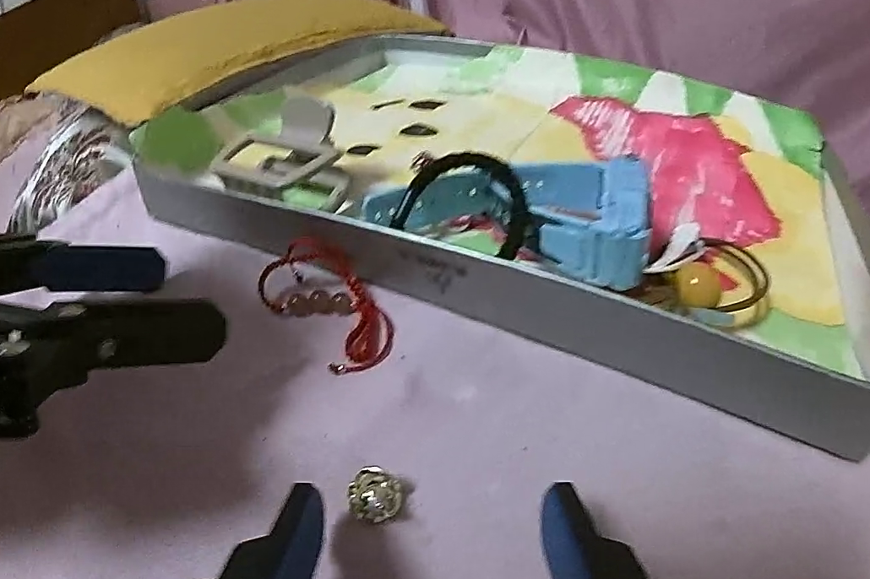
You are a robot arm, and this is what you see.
Distance of the grey tray at x=677, y=336 relative to the yellow-and-patterned pillow at x=255, y=40, in cm?
My estimate is 64.6 cm.
How much is the width of the small gold earring, in cm?
Somewhere near 1.6 cm.
Which is closer to where the photo was taken from, the yellow-and-patterned pillow or the grey tray?
The nearer one is the grey tray.
